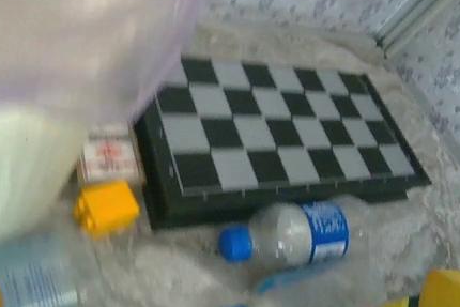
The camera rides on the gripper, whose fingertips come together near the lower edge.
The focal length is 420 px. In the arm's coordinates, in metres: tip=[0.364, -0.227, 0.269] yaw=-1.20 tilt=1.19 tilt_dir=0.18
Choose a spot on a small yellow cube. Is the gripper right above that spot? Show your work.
Small yellow cube: pixel (107, 208)
Where the gripper would land: below the image
Gap right in the image ≈ 0.010 m
Gap up in the image ≈ 0.138 m
Image right, in the arm's axes = (cos(yaw), sin(yaw)) = (cos(-1.20), sin(-1.20)) = (0.362, -0.932)
Image up, in the arm's axes = (-sin(yaw), cos(yaw)) = (0.932, 0.362)
Move = gap right × image right + gap up × image up = 0.010 × (0.362, -0.932) + 0.138 × (0.932, 0.362) = (0.132, 0.041) m
Goal = tip + move = (0.364, -0.227) + (0.132, 0.041) = (0.496, -0.186) m
Length of the move = √(0.132² + 0.041²) = 0.138 m
Lined up (within 0.02 m)? 0.138 ≥ 0.02, so no
